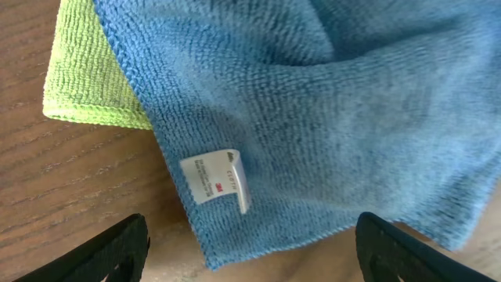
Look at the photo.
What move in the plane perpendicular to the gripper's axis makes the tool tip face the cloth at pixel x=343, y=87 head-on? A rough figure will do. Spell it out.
Right by three centimetres, up by five centimetres
